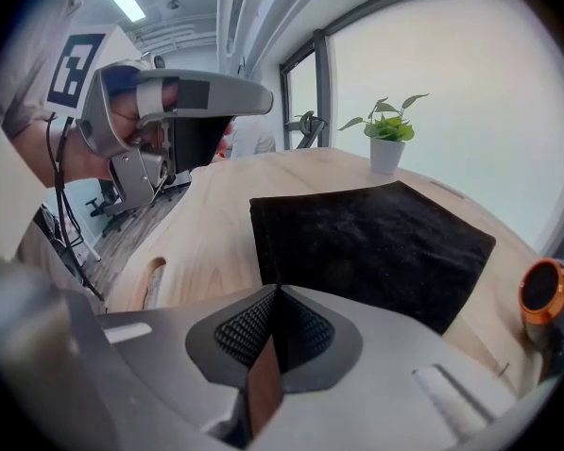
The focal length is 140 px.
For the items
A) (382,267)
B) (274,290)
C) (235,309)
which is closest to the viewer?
(235,309)

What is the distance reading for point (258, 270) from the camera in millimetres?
146

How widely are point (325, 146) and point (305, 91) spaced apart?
726mm

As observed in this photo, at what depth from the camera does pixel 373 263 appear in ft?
0.44

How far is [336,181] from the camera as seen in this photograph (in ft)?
1.05

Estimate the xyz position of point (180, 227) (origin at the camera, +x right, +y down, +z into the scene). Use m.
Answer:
(-0.171, 0.006, 0.213)

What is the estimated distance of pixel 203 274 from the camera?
141 mm

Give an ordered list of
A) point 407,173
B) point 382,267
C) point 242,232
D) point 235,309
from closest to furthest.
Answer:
point 235,309
point 382,267
point 242,232
point 407,173

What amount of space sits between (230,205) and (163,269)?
0.521ft

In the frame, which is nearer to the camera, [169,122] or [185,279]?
[169,122]

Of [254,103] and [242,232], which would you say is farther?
[242,232]

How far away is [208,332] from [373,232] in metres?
0.18

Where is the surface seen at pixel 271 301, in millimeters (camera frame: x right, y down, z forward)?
(-7, 55, 98)

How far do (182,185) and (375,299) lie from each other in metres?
3.19

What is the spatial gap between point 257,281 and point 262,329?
0.05 metres

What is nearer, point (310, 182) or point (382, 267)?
point (382, 267)

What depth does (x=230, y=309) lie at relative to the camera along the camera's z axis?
0.07 meters

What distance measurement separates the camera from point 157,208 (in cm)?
196.3

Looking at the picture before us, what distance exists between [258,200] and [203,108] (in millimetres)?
182

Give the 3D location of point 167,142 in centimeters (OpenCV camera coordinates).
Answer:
(-9.8, -6.9, 9.1)

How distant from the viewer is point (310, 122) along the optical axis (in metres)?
0.82

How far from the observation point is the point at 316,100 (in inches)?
42.90

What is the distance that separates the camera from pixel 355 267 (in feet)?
0.44
